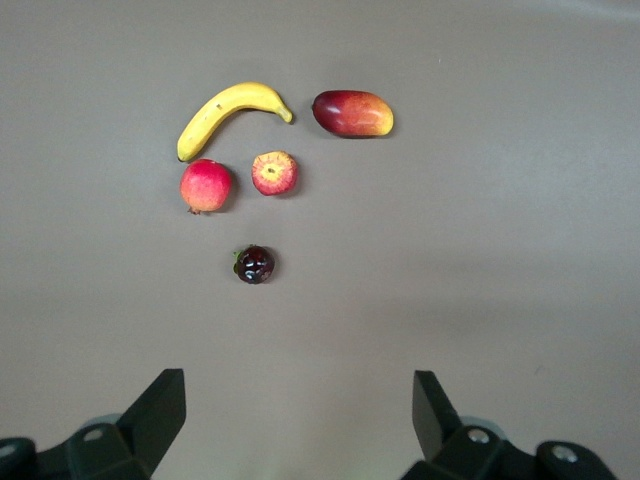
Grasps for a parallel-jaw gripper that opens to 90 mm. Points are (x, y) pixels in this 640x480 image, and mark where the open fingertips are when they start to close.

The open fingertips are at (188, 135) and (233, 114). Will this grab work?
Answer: No

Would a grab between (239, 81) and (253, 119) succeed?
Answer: Yes

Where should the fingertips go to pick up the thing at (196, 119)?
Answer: [[217, 88], [237, 127]]

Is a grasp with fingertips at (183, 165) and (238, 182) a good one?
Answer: Yes

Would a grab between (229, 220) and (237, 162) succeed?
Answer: No

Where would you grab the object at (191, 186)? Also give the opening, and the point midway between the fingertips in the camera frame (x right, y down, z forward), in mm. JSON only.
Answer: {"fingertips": [[179, 182], [235, 194]], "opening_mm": 90, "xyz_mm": [-179, -86, 598]}

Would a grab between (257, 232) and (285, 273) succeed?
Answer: No

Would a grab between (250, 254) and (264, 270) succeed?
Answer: No

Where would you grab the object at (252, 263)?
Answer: [[242, 244], [270, 283]]

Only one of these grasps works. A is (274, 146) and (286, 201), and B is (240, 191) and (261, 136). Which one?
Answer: A

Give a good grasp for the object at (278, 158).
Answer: [[265, 202], [287, 147]]

